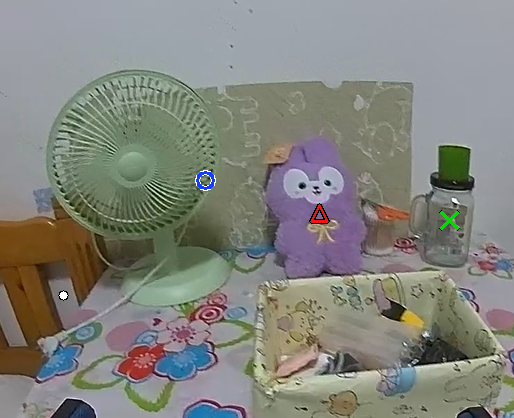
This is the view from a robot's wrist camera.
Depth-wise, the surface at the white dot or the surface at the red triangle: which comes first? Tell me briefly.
The surface at the red triangle sits closer.
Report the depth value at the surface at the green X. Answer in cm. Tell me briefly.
Somewhere near 61.1 cm.
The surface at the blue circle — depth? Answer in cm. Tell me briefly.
54.0 cm or so.
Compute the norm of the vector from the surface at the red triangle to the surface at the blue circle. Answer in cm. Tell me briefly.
My estimate is 18.3 cm.
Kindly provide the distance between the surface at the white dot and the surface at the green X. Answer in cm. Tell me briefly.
Just about 71.9 cm.
